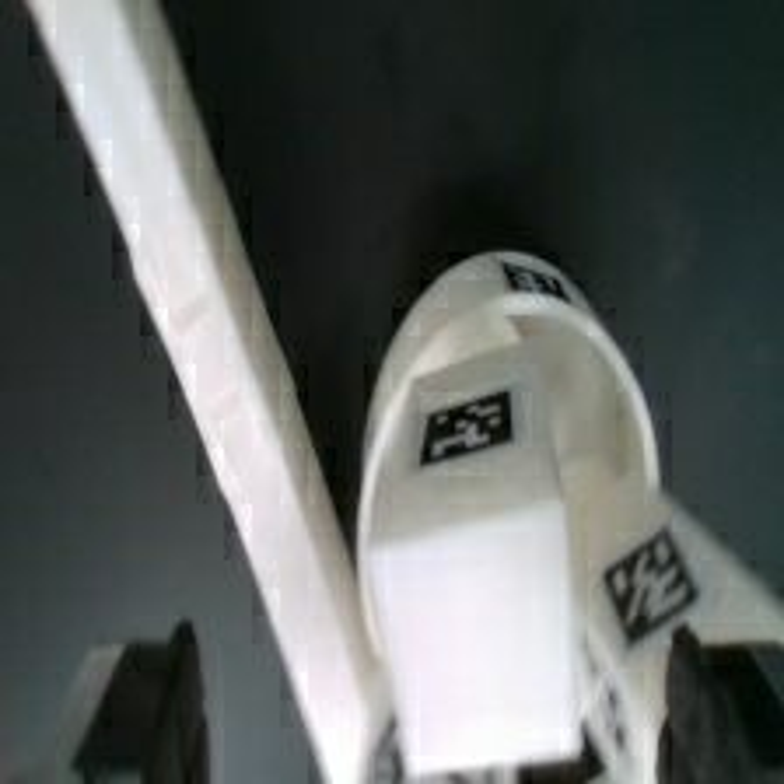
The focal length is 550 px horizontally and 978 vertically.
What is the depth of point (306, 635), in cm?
19.3
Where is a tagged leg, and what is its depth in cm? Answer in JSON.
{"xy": [491, 439], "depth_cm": 11.8}
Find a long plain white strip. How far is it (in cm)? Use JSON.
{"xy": [211, 351], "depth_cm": 17.0}
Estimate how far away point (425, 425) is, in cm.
13.5
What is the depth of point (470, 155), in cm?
19.1
